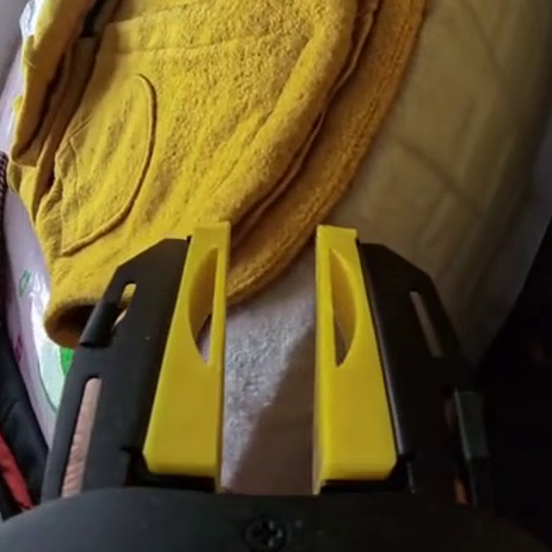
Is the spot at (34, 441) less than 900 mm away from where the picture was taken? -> Yep.
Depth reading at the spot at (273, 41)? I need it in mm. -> About 202 mm.
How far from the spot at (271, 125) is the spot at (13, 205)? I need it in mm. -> About 762 mm.
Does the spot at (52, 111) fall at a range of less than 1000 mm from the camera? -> Yep.
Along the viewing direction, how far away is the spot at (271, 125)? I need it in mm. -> About 190 mm.
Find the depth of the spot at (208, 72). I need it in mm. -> About 244 mm.
